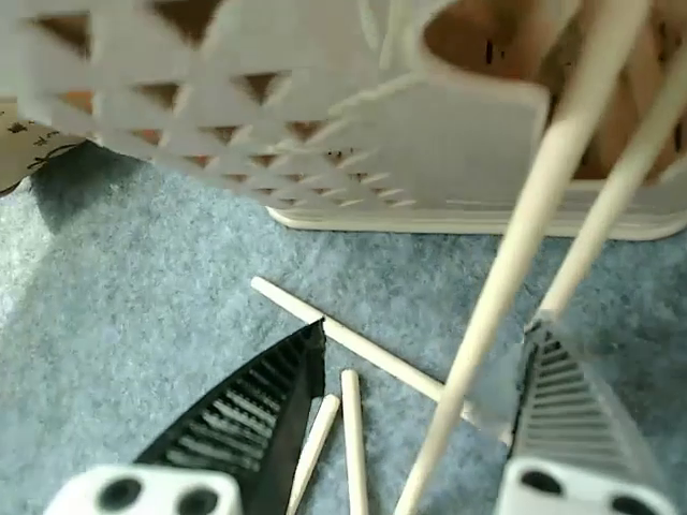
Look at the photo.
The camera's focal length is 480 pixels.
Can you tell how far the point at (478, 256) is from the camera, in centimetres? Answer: 16.0
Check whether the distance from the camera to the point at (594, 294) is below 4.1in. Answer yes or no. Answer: No.
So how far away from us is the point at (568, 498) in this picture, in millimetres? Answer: 69
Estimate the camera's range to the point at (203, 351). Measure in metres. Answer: 0.187
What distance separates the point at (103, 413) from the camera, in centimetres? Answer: 19.8
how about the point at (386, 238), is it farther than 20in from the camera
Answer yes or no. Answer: No.
